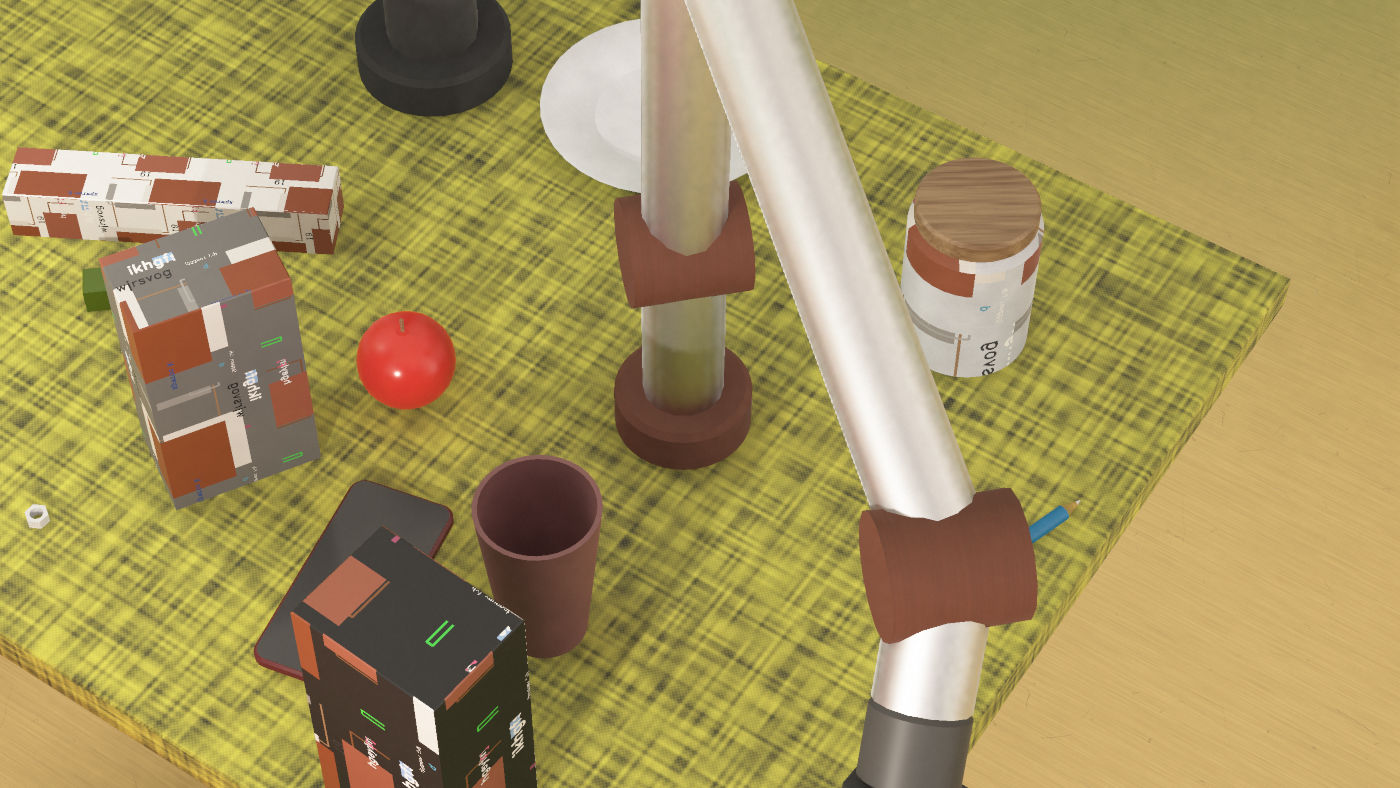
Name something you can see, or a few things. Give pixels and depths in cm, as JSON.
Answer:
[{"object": "jar", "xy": [972, 264], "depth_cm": 160.9}]

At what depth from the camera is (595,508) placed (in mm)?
1496

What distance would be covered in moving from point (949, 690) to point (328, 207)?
2.106 ft

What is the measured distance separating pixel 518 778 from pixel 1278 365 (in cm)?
124.6

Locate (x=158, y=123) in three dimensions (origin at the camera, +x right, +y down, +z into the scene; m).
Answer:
(-0.372, -0.186, 1.830)

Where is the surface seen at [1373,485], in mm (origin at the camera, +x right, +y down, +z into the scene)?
(611, 83, 2413)

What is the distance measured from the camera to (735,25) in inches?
50.40

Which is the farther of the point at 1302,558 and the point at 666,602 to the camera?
the point at 1302,558

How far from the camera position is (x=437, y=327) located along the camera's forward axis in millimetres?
1652

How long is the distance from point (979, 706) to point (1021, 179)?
0.328 meters

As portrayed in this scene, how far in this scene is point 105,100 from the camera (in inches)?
72.56

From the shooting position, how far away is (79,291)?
173.3cm

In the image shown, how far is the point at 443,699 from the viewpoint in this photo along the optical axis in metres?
1.330

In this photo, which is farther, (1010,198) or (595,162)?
(595,162)

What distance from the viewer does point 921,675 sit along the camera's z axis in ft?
4.142

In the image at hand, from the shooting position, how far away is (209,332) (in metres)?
1.520

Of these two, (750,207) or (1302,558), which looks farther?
(1302,558)

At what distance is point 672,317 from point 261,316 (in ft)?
0.779
